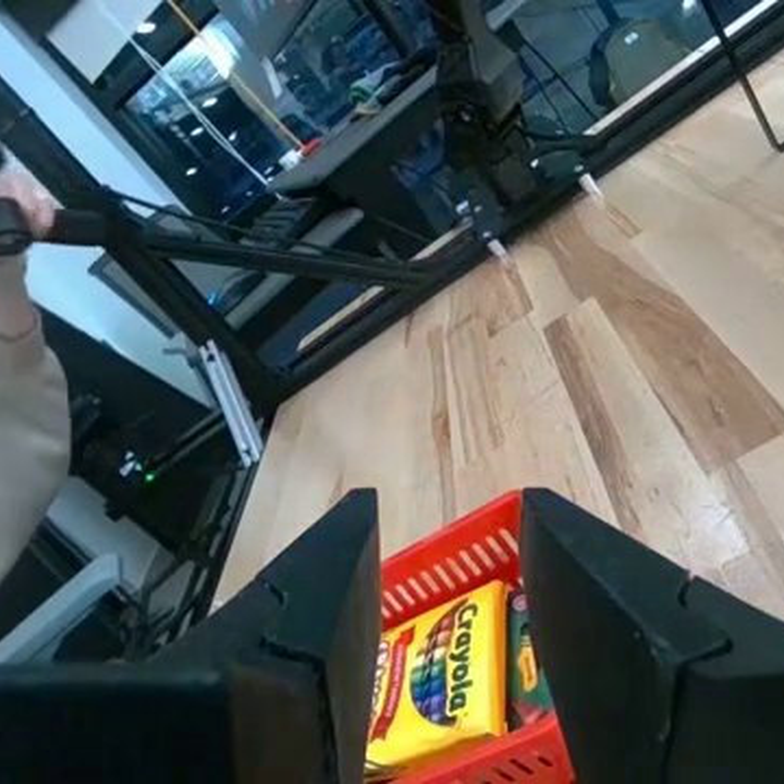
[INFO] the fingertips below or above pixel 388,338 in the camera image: Below.
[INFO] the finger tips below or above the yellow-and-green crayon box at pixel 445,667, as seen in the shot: Above.
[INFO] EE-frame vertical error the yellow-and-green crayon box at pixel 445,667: Down by 0.136 metres.
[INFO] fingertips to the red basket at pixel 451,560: 0.208 metres.
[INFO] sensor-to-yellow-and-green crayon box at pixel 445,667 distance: 0.271 metres.
